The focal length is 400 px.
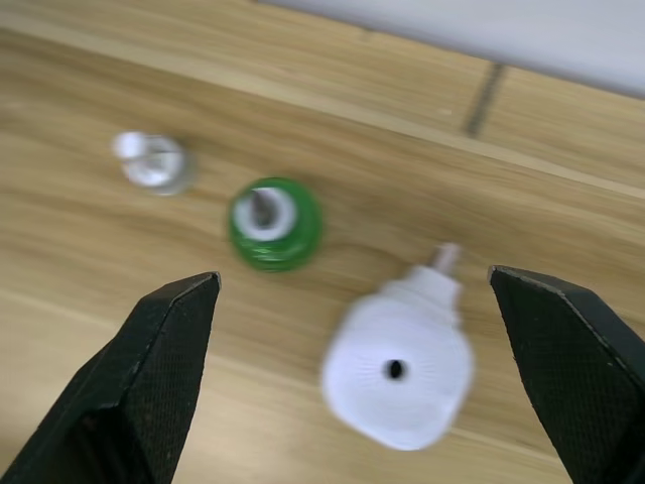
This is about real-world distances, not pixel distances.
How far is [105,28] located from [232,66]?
74 millimetres

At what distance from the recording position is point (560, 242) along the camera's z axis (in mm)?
196

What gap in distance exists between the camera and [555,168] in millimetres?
201

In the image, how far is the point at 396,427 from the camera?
14.8 cm

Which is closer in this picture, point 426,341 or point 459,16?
point 426,341

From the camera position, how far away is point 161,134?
0.672 ft

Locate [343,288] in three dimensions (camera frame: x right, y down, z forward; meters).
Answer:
(0.010, 0.024, 0.193)

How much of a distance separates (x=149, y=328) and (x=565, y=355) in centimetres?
7.5

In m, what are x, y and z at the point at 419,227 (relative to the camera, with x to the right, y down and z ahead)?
(0.049, -0.006, 0.198)

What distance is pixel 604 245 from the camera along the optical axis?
0.196m

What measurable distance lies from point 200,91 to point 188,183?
0.165 ft

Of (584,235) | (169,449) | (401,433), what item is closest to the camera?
(169,449)

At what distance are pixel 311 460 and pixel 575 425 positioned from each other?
143 millimetres

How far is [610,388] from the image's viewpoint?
0.062 metres

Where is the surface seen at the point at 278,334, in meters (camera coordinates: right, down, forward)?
(-0.021, 0.046, 0.192)

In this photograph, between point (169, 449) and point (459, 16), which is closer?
point (169, 449)

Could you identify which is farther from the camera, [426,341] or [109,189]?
[109,189]

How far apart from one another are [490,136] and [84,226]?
0.213 m

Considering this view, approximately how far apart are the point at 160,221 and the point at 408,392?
141mm

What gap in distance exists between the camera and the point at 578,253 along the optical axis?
0.640 ft

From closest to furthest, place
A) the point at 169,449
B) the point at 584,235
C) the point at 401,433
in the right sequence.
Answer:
the point at 169,449 → the point at 401,433 → the point at 584,235

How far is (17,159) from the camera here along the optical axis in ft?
0.670

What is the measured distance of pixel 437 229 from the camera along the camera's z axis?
0.649ft
